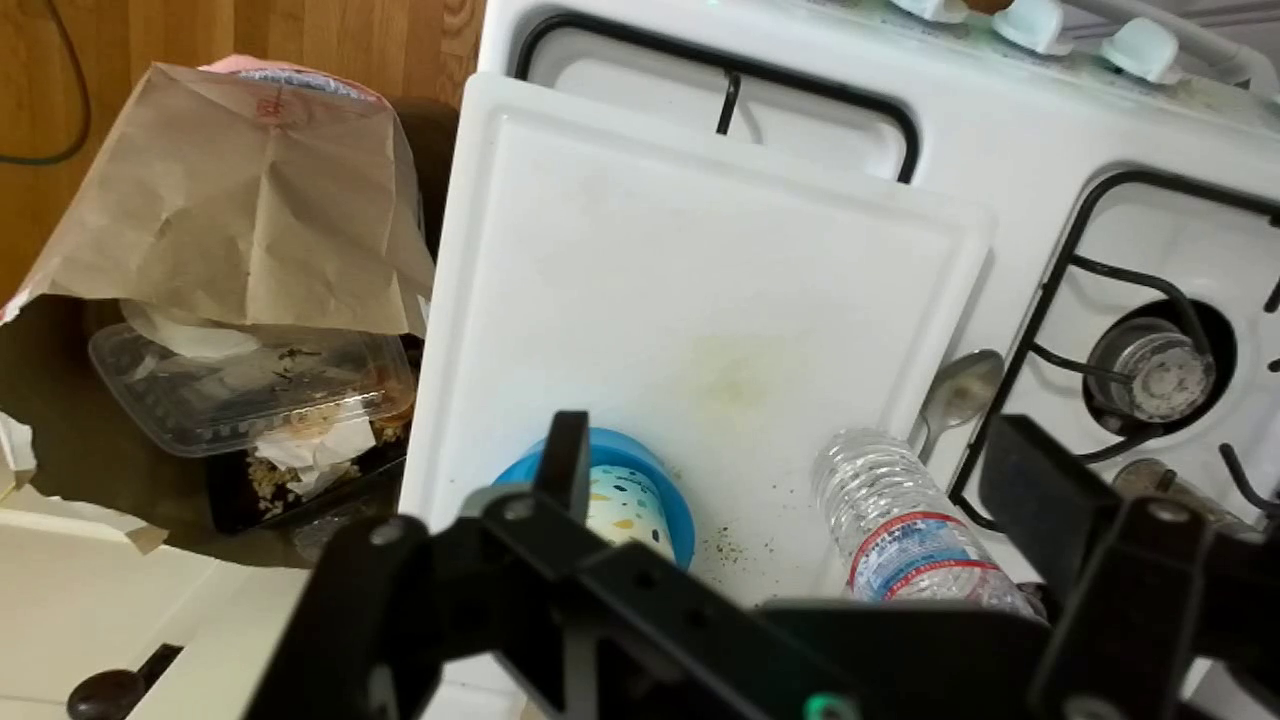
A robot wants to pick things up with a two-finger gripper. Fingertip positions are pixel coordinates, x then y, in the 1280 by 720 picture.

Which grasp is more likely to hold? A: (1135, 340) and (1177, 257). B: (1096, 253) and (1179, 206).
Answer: A

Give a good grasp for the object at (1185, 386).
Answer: [[1148, 332], [1198, 306]]

